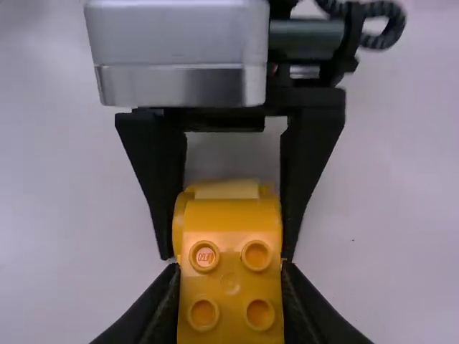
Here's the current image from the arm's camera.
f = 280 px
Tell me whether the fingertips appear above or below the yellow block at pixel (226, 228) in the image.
Below.
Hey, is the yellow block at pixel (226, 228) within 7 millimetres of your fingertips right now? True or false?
False.
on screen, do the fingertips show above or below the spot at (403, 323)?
Above.
